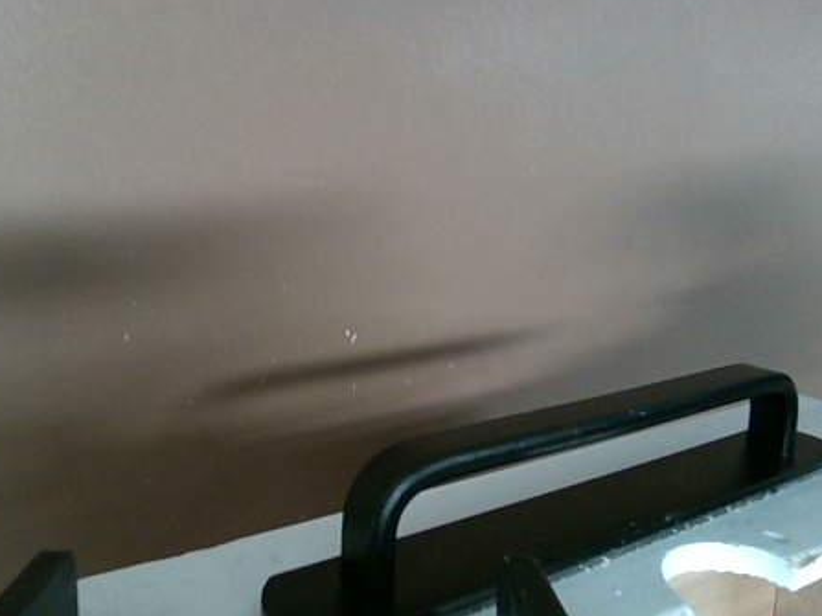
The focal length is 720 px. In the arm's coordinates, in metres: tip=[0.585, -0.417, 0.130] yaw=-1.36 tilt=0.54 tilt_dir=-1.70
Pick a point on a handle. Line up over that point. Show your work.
Handle: pixel (411, 467)
Going straight down, the gripper lands at: (286, 569)
Gap right in the picture ≈ 0.029 m
Gap up in the picture ≈ 0.021 m
Picture right, in the arm's axes = (cos(yaw), sin(yaw)) = (cos(-1.36), sin(-1.36)) = (0.209, -0.978)
Picture up, in the arm's axes = (-sin(yaw), cos(yaw)) = (0.978, 0.209)
Move = gap right × picture right + gap up × picture up = 0.029 × (0.209, -0.978) + 0.021 × (0.978, 0.209) = (0.027, -0.024) m
Target = tip + move = (0.585, -0.417) + (0.027, -0.024) = (0.612, -0.441) m
Length of the move = √(0.027² + (-0.024)²) = 0.036 m
Lined up before the move (within 0.02 m)? 0.036 ≥ 0.02, so no
